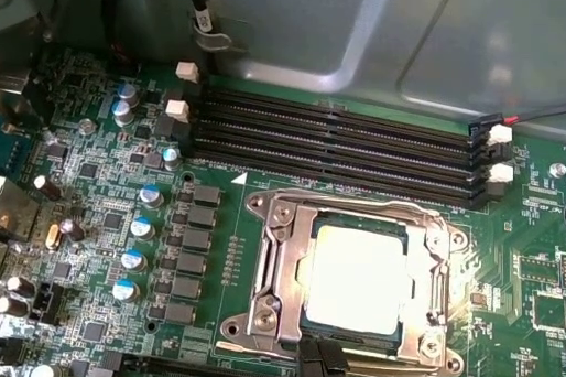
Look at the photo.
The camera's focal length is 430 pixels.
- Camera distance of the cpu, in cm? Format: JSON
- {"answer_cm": 18.0}
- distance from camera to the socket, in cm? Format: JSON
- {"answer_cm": 17.9}
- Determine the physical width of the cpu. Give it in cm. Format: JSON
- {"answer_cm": 4.2}
